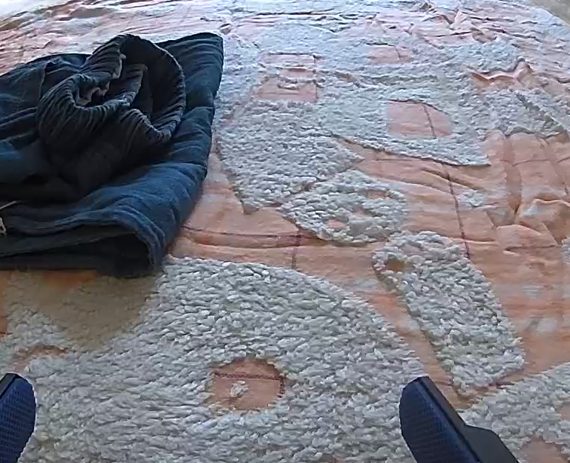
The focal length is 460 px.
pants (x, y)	(73, 168)
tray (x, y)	Not visible.
